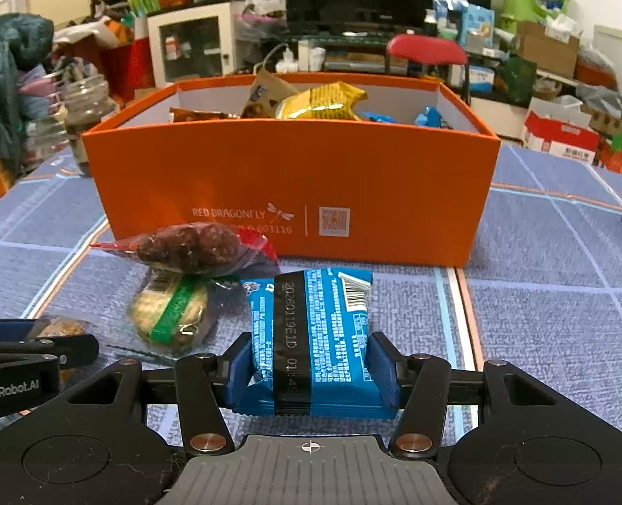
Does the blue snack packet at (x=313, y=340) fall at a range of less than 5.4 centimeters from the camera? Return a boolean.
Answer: false
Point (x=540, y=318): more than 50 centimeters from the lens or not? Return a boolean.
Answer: false
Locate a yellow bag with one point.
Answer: (x=317, y=102)
